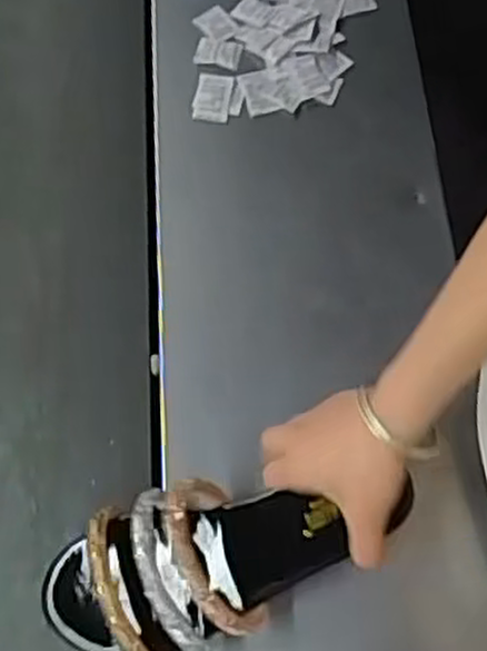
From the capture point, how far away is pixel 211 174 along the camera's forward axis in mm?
683

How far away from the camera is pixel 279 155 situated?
688mm

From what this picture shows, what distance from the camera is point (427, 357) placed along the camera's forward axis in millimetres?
476

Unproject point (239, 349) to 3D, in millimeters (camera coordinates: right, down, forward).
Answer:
(-2, 17, 631)

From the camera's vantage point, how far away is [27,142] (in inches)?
29.33

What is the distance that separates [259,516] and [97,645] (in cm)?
13.2

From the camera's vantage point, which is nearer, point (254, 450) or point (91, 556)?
point (91, 556)

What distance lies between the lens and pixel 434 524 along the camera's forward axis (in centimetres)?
61.3

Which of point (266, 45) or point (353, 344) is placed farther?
point (266, 45)

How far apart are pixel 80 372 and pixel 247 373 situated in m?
0.139

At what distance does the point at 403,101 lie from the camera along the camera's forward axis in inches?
27.82

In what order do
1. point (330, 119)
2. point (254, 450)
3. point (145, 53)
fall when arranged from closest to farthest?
1. point (254, 450)
2. point (330, 119)
3. point (145, 53)

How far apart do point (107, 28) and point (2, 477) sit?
1.359 ft

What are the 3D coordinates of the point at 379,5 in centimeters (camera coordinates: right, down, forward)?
(12.7, -30.0, 73.6)

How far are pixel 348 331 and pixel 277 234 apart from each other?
10.2 centimetres

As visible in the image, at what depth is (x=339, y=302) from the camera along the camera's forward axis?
63.5 centimetres

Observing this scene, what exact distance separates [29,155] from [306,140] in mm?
248

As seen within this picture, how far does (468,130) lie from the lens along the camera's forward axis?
1.075 metres

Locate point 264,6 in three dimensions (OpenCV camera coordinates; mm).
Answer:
(18, -293, 729)

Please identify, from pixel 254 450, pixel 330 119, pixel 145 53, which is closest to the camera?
pixel 254 450

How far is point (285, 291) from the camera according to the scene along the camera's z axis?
64.4 centimetres

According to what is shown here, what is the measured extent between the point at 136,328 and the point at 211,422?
0.114m

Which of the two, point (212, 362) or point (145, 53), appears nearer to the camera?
point (212, 362)
